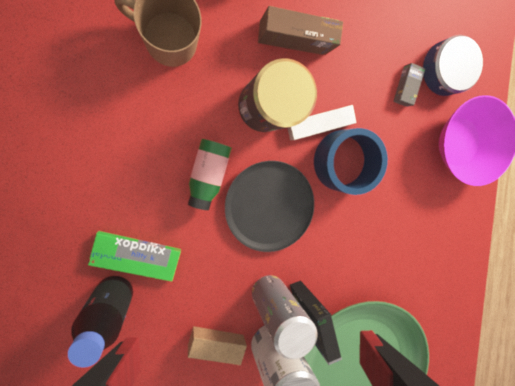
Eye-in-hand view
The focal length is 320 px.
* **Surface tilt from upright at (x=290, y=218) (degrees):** 90
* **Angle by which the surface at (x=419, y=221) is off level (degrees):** 0
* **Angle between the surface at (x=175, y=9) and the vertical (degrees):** 2
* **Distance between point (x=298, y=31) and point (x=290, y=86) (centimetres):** 10.5
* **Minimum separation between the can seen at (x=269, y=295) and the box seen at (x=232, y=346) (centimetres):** 5.2
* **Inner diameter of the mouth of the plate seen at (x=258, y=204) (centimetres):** 13.4
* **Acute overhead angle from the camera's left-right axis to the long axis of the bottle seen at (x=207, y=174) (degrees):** 73
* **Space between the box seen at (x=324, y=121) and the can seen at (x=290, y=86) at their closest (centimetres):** 0.4
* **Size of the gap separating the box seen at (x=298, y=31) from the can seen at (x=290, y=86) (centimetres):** 4.7
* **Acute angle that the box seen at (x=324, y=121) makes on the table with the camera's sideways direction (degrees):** 15
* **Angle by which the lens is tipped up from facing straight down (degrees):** 15
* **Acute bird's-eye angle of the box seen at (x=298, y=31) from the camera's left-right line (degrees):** 6
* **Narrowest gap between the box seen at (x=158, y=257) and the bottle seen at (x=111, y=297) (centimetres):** 1.2
